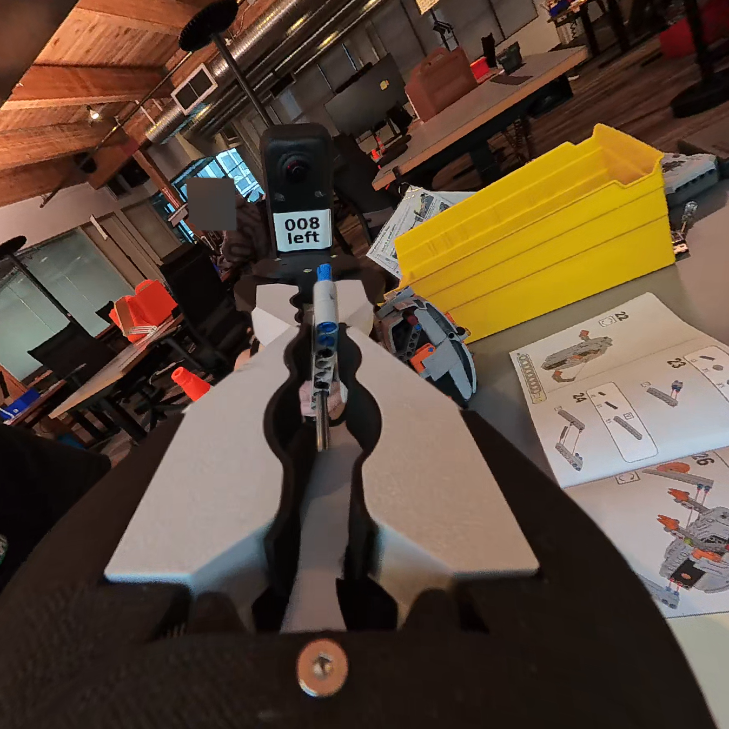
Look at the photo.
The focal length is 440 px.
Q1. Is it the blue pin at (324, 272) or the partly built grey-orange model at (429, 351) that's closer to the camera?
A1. blue pin

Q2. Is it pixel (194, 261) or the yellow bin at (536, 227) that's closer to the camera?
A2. yellow bin at (536, 227)

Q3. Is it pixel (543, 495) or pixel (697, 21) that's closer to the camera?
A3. pixel (543, 495)

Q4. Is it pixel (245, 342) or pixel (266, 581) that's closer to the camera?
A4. pixel (266, 581)

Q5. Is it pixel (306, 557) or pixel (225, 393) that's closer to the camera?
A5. pixel (225, 393)

